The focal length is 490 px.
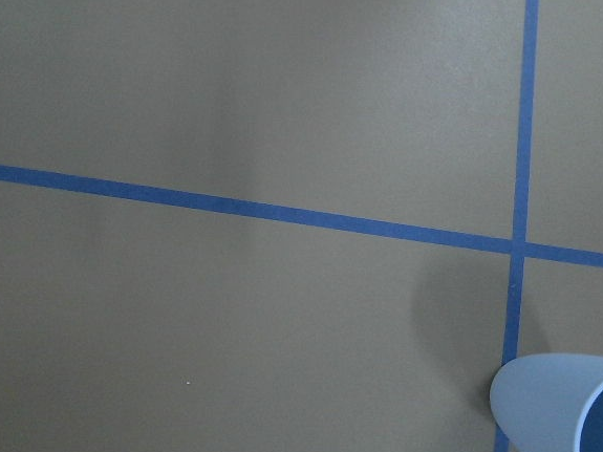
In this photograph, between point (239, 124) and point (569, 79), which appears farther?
point (569, 79)

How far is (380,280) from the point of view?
32.3 cm

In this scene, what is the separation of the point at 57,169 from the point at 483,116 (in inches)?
11.33

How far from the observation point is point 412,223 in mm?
329

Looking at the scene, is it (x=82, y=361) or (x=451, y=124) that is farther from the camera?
(x=451, y=124)

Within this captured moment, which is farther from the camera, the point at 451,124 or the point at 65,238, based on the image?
the point at 451,124

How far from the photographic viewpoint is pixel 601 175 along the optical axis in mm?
345

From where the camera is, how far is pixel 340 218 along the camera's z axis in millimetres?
325

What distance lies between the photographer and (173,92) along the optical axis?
323 millimetres

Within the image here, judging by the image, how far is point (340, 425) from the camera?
31.1 centimetres

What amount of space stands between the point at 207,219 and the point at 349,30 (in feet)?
0.536

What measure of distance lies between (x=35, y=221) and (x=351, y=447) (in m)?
0.245

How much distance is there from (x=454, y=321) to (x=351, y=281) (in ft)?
0.244

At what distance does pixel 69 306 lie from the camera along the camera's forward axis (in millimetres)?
304

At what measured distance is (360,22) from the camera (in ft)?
1.115

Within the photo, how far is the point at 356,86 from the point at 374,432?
0.755 feet

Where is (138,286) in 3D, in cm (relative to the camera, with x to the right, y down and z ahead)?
(-10.2, 3.8, 30.9)

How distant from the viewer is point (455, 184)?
0.335 meters

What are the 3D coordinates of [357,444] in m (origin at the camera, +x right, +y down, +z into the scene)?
(0.036, 0.140, 0.311)

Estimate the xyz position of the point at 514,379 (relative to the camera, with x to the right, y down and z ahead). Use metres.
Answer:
(0.128, 0.092, 0.291)

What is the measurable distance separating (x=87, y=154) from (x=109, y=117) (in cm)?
2.8
